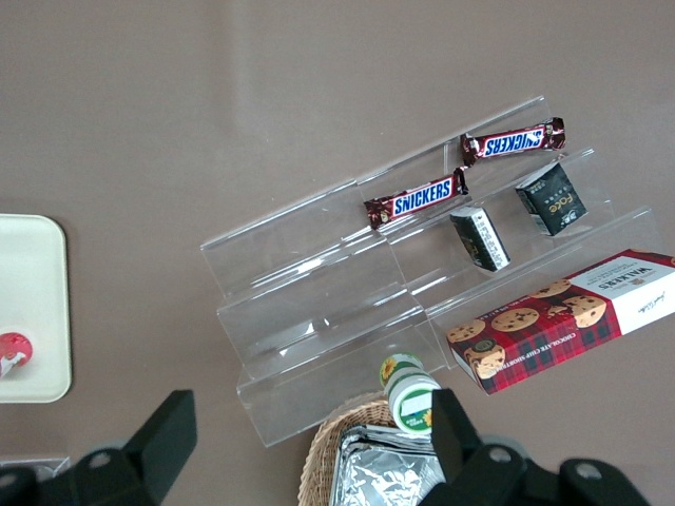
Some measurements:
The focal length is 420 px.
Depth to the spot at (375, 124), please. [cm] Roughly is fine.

56 centimetres

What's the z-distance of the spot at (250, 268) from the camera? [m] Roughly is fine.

0.57 metres

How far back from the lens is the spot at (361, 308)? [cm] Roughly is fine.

58 centimetres

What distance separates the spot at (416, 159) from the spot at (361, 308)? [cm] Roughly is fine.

22 centimetres

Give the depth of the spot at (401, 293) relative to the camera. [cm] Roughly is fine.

52 centimetres

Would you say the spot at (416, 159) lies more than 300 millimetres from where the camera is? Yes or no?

Yes

